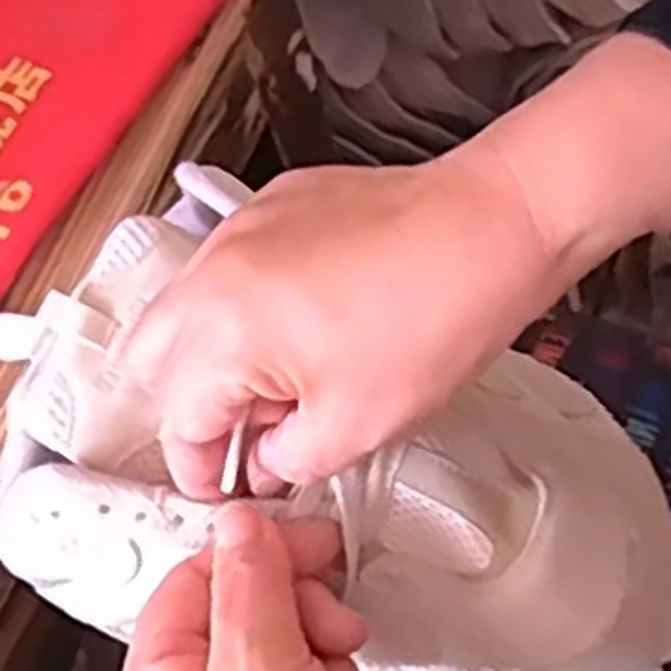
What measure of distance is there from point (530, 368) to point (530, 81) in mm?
411

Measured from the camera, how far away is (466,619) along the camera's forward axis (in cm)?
35.7

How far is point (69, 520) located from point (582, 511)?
6.27 inches

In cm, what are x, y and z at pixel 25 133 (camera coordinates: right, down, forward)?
(-11.4, -7.4, 42.5)

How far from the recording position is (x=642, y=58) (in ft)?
0.938

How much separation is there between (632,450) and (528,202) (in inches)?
5.97

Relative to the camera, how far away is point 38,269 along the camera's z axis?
0.406m

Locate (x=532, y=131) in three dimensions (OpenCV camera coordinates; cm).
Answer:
(5.1, -5.2, 28.7)

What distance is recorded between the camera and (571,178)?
278 millimetres

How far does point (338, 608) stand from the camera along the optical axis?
32.7cm

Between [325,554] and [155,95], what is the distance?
0.188 metres

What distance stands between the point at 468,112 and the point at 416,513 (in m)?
0.494

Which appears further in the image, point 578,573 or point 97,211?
point 97,211

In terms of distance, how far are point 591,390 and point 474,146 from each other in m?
0.150

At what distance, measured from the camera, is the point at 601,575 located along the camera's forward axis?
34.2cm

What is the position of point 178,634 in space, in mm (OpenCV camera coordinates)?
(-44, 84, 320)

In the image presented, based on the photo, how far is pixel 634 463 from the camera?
39.5 cm

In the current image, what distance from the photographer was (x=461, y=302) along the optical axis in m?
0.280

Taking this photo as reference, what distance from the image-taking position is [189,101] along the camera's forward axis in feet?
1.428

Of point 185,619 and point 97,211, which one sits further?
point 97,211
